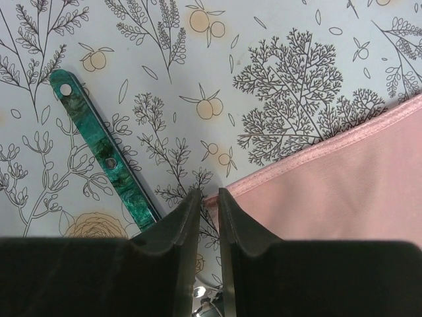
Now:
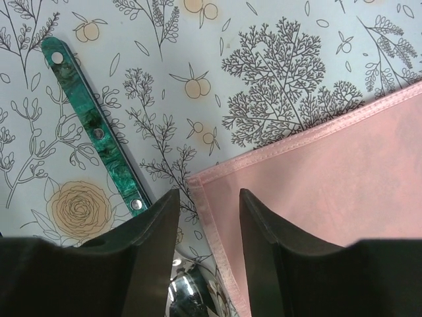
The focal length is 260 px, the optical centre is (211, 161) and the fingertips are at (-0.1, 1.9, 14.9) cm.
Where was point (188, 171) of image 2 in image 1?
[206, 195]
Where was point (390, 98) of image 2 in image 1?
[414, 102]
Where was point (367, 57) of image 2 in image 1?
[386, 61]
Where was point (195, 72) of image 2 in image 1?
[206, 93]
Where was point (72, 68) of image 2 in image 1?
[80, 98]
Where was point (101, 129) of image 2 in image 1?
[113, 158]
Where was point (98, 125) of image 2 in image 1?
[110, 154]
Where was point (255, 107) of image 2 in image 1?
[271, 124]
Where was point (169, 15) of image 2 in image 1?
[176, 37]
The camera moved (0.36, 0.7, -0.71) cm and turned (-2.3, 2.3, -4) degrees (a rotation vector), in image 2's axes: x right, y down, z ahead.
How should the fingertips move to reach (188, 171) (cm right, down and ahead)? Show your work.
Same point in image 1: (206, 195)
Lens distortion: small
Without the rotation = (206, 195) rotated by (2.3, -2.3, 4) degrees = (194, 184)
Shift in y = 184 − 171 = 13 px
Pixels from centre = 184 − 161 = 23 px
Depth = (focal length × move down − pixels from centre × move ahead) ÷ shift = (260 × 0.7 − 23 × (-0.71)) ÷ 13 = (182 − (-16.33)) ÷ 13 = 198.33 ÷ 13 = 15.3 cm
Right of the camera = (x − centre x) × depth ÷ focal length = (188 − 211) × 15.3 ÷ 260 = -1.4 cm
Down from the camera = (y − centre y) × depth ÷ focal length = (171 − 161) × 15.3 ÷ 260 = 0.6 cm
From the fingertips = (right, down, depth) − fingertips = (-1.4, 0.6, 15.3) − (-0.1, 1.9, 14.9) = (-1.3, -1.3, 0.4) cm
Between the fingers? maybe
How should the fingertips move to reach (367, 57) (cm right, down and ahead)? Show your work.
Same point in image 1: (386, 61)
Lens distortion: small, but the parallax is too slight for a reliable depth
Depth by eye ≈ 15.2 cm
Right of the camera ≈ 9.3 cm
Down from the camera ≈ -6.2 cm
From the fingertips = (right, down, depth) − fingertips = (9.3, -6.2, 15.2) − (-0.1, 1.9, 14.9) = (9.4, -8.1, 0.3) cm
Between the fingers? no
